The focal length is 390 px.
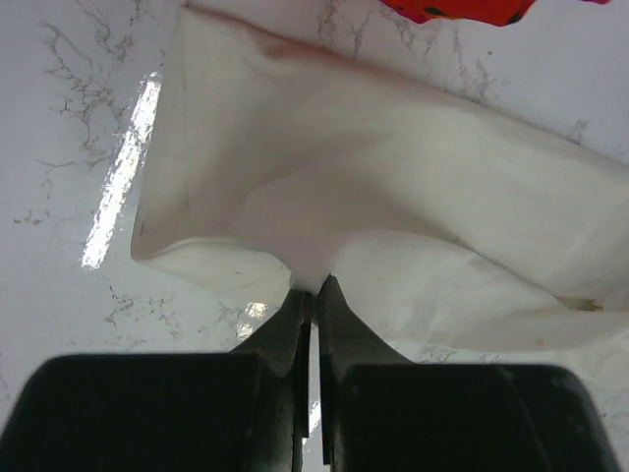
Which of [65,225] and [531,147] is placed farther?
[531,147]

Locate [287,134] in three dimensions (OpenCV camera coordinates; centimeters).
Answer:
(-2.1, -6.7, 25.0)

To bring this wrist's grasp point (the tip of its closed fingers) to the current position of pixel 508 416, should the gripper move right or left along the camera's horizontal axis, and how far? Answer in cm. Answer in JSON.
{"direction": "right", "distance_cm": 1.7}

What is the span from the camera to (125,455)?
2.9cm

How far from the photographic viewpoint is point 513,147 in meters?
0.289

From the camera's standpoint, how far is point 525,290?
350mm

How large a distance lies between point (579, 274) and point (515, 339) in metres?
0.088

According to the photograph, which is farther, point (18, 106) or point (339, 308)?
point (18, 106)

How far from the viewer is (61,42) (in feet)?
0.662

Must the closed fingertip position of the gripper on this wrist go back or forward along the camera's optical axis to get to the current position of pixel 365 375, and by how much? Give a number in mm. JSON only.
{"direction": "back", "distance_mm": 116}

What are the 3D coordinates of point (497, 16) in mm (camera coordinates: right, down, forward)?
(82, -102, 176)

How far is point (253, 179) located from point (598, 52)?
275 millimetres

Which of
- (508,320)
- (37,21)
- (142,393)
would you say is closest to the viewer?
(142,393)

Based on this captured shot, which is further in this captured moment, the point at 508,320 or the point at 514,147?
the point at 508,320

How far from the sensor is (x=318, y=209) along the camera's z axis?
0.271m

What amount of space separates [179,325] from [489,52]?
296 mm

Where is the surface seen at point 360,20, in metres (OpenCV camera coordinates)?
(0.025, -0.134, 0.236)

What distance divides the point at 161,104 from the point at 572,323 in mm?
406

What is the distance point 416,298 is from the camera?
0.326 m

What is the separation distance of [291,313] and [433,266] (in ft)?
0.786

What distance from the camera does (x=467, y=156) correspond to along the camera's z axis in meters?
0.285

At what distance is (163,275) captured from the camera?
10.48 inches

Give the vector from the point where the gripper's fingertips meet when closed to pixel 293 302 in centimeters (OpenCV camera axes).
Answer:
(-0.6, 0.1, -3.5)

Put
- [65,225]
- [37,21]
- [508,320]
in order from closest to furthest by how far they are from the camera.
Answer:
[37,21], [65,225], [508,320]

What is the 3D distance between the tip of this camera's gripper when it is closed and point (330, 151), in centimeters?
13.6

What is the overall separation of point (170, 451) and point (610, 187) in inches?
16.10

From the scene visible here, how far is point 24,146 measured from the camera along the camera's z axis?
0.215 metres
